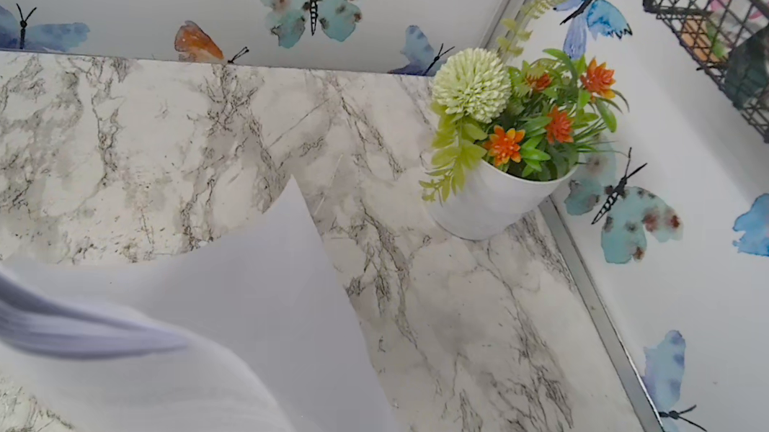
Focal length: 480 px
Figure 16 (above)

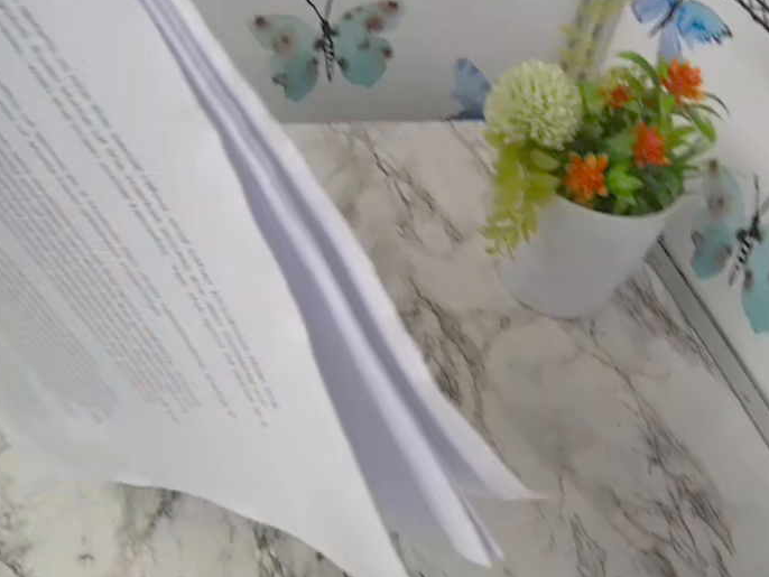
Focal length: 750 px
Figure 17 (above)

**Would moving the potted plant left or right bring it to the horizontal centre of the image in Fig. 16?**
left

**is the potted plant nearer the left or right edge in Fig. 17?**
right

